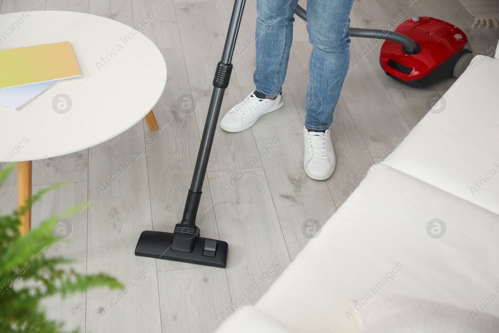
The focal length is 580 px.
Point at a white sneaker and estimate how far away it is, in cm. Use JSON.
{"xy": [249, 112], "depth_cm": 230.6}
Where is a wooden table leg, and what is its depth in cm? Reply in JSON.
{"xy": [24, 193], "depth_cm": 176.1}
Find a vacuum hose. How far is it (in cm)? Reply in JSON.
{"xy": [374, 34], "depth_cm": 237.2}
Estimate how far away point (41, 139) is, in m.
1.664
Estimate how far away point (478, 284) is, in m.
1.467
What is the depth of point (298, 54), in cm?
270.8
